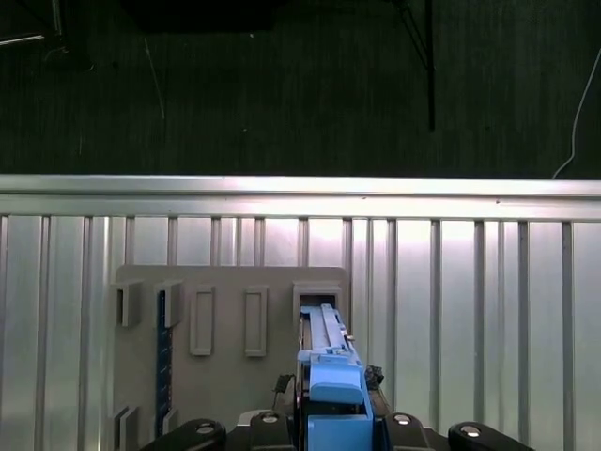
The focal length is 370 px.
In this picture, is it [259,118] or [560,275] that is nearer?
[560,275]

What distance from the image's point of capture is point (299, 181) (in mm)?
332

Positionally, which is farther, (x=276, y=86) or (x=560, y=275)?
(x=276, y=86)

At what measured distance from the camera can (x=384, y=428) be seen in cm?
11.1

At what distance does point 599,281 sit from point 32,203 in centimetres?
51.5

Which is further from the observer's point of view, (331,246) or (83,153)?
(83,153)

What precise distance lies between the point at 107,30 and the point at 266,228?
1143 mm

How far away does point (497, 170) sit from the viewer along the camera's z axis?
1068 mm

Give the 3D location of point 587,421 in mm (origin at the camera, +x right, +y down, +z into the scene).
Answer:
(254, 170, 326)

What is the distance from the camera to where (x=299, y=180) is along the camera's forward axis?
332 mm

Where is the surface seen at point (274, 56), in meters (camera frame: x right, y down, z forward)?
(-0.076, -0.513, 1.102)

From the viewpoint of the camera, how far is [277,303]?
0.319 meters

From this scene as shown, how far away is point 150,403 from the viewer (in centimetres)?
32.0

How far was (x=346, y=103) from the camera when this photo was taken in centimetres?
108.7

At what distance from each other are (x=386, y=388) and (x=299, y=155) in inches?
33.06

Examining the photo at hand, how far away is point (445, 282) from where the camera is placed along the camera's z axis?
1.083 feet

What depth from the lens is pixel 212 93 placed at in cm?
110.6

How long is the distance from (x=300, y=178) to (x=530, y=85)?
3.522 feet

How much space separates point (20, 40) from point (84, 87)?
241mm

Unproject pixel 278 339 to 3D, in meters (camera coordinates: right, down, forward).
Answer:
(-0.019, 0.094, 0.318)

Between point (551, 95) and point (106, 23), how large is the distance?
1.352 metres
